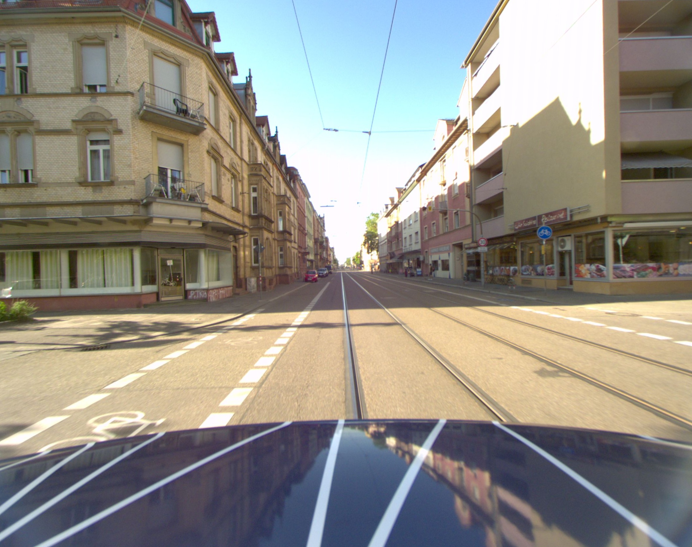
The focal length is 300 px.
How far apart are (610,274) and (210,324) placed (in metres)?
15.7

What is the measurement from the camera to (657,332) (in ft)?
22.9

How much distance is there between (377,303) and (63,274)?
1358 centimetres

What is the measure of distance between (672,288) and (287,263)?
26796mm

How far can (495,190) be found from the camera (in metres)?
20.5

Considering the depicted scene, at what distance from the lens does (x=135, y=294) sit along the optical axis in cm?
1270

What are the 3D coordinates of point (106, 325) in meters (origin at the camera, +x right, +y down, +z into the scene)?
(-7.71, 1.66, 9.56)

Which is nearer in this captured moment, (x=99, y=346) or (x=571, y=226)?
(x=99, y=346)

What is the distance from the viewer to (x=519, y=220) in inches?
697

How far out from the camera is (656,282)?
41.6 feet

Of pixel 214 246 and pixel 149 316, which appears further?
pixel 214 246

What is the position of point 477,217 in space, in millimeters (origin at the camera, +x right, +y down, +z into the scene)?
(10239, -4393, 23380)

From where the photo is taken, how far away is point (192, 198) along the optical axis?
44.6 feet

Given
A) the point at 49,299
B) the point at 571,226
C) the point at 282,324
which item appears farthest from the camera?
the point at 571,226

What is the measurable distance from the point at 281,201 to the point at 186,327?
2345 cm

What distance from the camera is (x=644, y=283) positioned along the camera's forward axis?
1266cm

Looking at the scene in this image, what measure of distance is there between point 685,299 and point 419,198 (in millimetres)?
32669

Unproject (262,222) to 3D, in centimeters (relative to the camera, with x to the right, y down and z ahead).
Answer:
(-600, -365, 2135)

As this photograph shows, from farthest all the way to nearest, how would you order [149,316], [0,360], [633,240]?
[633,240] > [149,316] > [0,360]

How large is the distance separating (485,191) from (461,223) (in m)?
6.49

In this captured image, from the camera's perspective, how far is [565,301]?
12402mm

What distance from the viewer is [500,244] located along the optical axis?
2097 centimetres

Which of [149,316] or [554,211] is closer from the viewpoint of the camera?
[149,316]
